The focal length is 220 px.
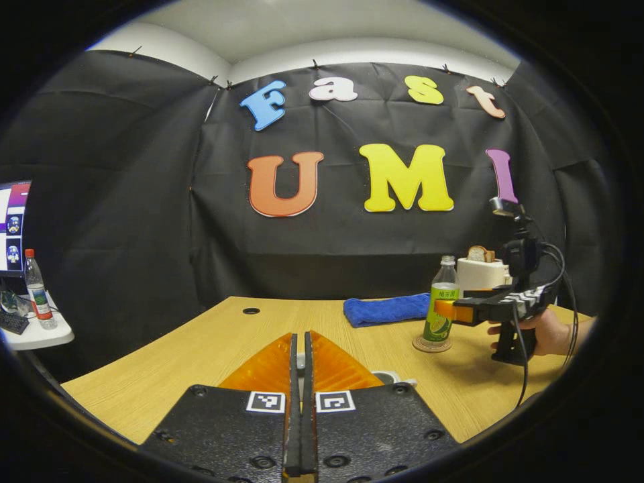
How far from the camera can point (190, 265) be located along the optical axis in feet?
2.581

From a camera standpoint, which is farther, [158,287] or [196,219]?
[196,219]

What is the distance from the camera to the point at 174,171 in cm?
71.8

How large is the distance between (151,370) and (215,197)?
2.571 feet

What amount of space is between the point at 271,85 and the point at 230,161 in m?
0.589

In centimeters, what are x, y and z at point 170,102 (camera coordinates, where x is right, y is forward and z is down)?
(-70.6, 63.0, -79.0)

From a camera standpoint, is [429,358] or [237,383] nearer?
[237,383]

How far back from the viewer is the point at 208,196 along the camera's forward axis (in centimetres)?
81.4

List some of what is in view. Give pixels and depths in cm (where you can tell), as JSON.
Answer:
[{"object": "white teapot", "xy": [387, 376]}, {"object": "coaster", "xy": [432, 345], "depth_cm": 35.2}, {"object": "side table", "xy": [37, 333]}, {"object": "wooden table", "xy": [192, 349], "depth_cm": 33.0}]

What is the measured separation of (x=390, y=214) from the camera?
2.416ft

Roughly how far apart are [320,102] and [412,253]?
0.858 meters

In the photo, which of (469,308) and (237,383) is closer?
(237,383)

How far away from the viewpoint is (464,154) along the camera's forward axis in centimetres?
68.1

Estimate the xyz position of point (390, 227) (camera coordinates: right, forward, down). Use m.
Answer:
(0.245, 0.732, -0.055)

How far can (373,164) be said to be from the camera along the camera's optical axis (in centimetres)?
75.4

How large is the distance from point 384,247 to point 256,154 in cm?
69.6

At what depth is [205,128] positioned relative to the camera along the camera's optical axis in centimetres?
84.7

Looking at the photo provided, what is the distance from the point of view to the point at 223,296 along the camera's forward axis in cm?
82.9
